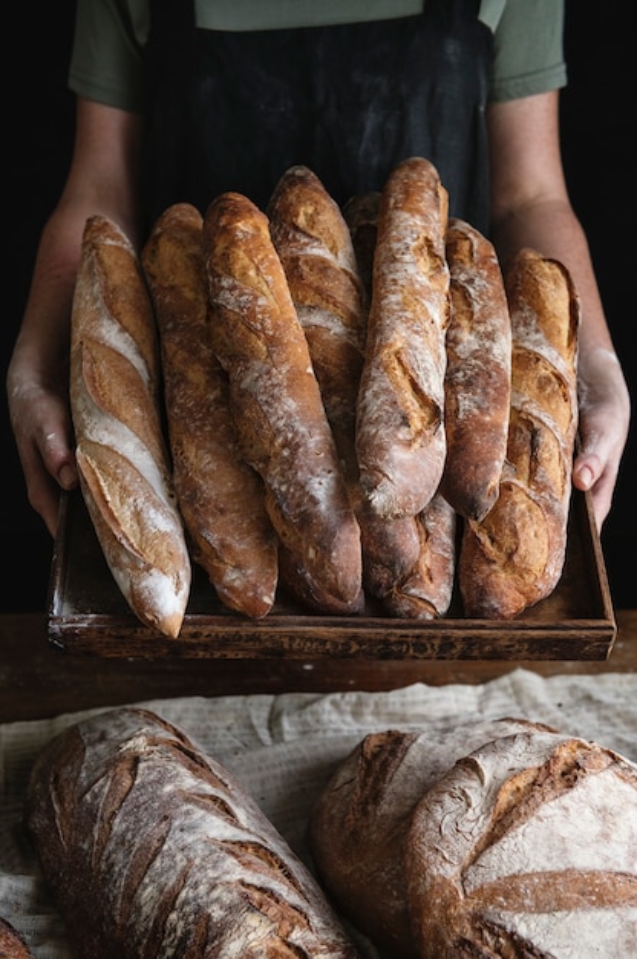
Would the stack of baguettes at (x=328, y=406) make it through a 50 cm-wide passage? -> yep
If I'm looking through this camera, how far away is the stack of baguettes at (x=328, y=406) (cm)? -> approx. 149.9 cm
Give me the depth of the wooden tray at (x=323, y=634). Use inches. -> approx. 56.8 in
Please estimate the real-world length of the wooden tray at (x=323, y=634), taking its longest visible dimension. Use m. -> approx. 0.421 m
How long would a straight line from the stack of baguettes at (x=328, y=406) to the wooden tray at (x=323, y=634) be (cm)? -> approx. 18.0 cm
